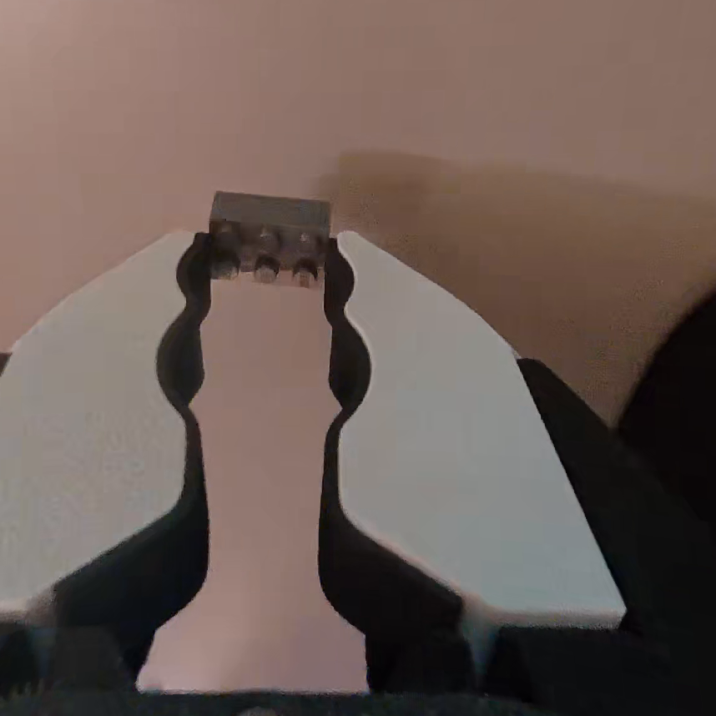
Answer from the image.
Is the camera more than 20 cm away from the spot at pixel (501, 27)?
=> Nope.
